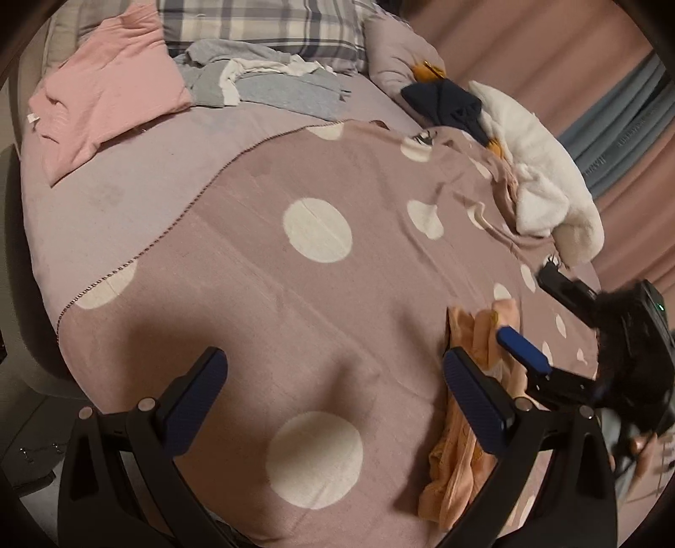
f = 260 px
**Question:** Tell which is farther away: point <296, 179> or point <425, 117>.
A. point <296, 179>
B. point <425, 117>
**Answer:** B

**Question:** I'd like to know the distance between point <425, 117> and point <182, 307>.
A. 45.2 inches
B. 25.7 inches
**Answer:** B

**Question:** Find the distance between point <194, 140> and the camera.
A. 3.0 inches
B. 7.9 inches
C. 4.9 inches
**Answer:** B

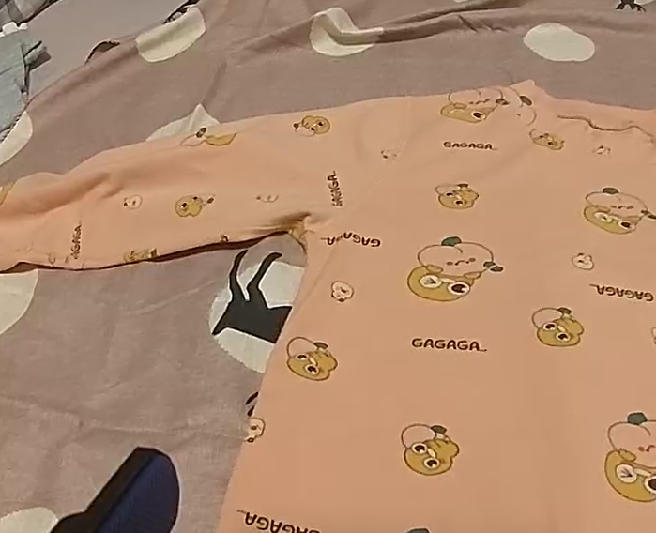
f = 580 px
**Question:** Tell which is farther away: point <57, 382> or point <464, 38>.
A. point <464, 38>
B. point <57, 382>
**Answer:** A

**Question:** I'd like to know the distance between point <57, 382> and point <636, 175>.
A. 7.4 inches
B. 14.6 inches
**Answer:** B

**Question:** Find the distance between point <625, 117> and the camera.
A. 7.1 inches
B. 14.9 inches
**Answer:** B

